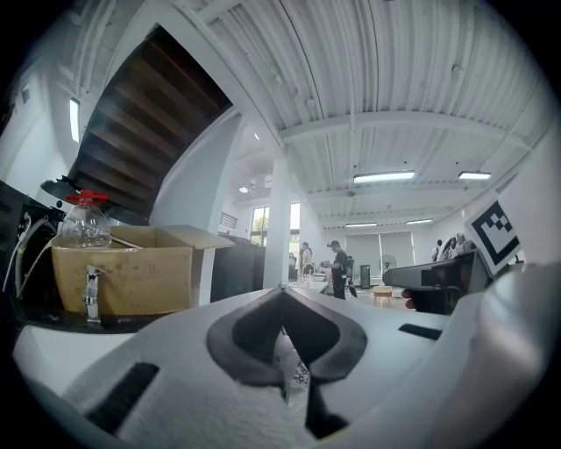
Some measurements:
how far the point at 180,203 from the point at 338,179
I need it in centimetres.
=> ~291.1 centimetres
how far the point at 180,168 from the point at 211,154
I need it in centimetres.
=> ~81.8 centimetres
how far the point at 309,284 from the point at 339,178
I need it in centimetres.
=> ~225.5 centimetres
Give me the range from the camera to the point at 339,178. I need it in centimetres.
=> ~268.7 centimetres
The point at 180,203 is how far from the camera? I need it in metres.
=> ~1.202 metres
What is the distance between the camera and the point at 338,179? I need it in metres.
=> ~2.721 metres
